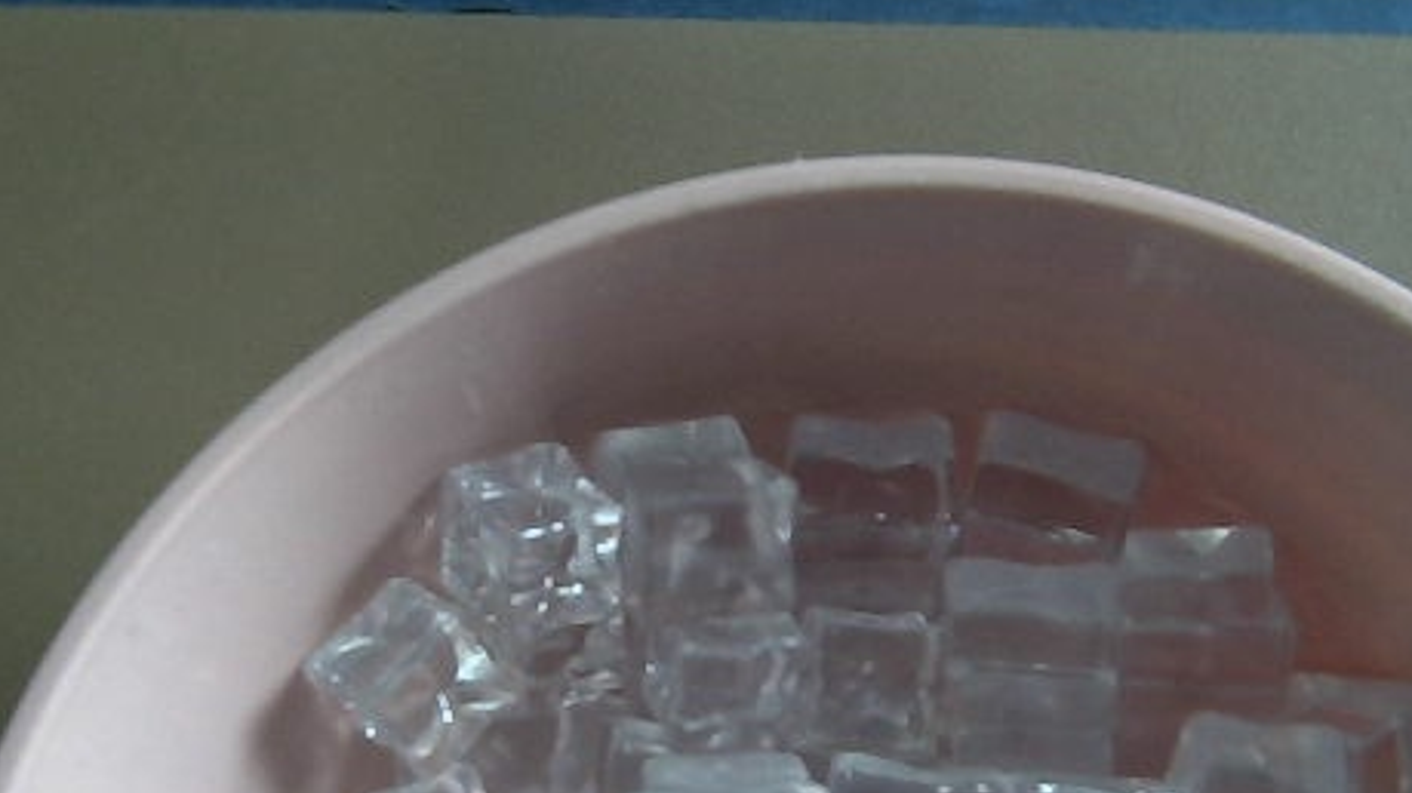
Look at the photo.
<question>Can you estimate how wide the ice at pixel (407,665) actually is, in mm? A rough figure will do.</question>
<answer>23</answer>
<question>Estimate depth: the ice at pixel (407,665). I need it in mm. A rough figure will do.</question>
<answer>192</answer>
